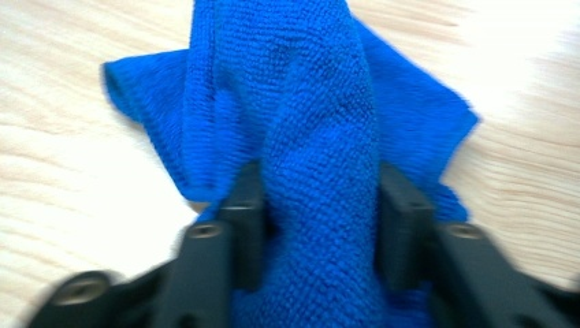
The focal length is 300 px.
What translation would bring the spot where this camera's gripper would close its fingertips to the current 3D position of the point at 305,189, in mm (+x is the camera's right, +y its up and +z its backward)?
(-4, 2, 32)

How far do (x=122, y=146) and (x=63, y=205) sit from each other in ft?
0.102

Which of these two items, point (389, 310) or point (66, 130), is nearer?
point (389, 310)

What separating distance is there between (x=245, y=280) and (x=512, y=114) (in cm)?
14.4

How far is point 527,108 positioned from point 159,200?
17.1 cm

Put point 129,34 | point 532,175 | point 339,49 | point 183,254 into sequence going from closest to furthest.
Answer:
1. point 183,254
2. point 339,49
3. point 532,175
4. point 129,34

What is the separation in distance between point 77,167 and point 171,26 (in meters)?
0.095

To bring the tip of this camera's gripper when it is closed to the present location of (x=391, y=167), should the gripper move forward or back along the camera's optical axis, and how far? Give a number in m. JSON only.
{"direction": "back", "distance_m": 0.020}

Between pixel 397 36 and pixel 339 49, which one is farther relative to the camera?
pixel 397 36

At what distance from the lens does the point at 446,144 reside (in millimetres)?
102

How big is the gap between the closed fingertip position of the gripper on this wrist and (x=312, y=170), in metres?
0.032

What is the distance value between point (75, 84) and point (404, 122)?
0.154 meters

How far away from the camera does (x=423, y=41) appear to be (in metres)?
0.164

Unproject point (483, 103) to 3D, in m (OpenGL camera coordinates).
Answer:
(0.094, 0.030, -0.142)

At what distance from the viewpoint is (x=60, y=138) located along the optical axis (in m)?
0.128

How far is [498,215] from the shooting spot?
11.3cm

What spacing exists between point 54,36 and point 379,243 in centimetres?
19.7

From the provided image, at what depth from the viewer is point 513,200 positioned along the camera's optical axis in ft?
0.382

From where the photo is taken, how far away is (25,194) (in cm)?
11.5

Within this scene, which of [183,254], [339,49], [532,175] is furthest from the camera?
[532,175]

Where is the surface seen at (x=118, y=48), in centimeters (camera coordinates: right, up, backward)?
(-9.1, 6.2, -15.8)

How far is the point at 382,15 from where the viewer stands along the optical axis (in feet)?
0.577

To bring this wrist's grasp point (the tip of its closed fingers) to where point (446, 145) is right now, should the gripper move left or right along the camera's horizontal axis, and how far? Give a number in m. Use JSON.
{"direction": "right", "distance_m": 0.045}

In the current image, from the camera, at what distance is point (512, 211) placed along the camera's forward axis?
11.4 centimetres

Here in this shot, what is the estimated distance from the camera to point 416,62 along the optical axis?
0.156 m

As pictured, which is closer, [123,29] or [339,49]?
[339,49]

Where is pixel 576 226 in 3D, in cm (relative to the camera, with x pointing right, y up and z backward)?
(10.9, -2.3, -11.1)
